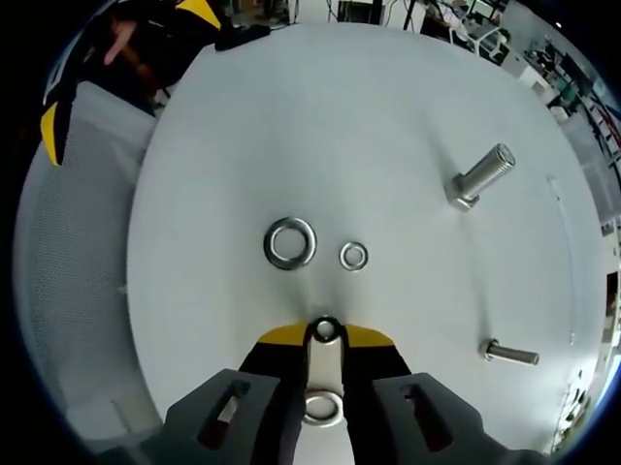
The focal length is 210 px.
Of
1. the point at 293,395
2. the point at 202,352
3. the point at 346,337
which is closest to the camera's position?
the point at 293,395

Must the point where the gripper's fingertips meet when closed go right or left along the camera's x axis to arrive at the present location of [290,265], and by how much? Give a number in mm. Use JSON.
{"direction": "left", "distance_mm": 21}

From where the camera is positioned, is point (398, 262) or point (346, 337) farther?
point (398, 262)

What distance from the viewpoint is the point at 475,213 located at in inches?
5.44

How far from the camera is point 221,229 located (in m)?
0.14

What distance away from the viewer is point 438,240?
133mm

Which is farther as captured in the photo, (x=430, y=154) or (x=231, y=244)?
(x=430, y=154)

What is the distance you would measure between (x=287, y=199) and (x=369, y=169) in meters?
0.07

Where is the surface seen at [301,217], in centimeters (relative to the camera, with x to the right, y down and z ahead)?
(-1.1, -1.3, 13.7)

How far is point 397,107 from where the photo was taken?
0.555ft

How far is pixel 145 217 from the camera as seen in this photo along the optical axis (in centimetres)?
14.0

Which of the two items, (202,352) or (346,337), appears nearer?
(346,337)

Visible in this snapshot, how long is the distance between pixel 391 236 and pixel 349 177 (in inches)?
2.05

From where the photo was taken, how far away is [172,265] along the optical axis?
129mm

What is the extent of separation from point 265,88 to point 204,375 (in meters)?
0.27

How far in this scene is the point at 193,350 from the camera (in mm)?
112

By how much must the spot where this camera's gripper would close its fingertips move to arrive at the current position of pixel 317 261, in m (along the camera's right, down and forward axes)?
(-0.004, -0.047, 0.004)

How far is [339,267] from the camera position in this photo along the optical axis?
0.13m

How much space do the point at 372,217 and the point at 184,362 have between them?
0.18 meters

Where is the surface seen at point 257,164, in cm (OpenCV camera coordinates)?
(-4.7, -5.7, 14.9)

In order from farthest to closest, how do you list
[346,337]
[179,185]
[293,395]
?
[179,185], [346,337], [293,395]

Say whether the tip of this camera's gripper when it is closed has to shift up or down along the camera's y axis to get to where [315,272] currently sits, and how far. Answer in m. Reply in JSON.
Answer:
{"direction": "up", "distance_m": 0.039}

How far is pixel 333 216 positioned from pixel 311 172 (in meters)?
0.04

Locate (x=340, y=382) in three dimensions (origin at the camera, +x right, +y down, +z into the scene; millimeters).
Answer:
(14, 94, 108)

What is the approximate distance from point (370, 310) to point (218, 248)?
0.358ft

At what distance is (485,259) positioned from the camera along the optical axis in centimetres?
12.8

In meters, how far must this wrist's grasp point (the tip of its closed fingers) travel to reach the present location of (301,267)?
0.04
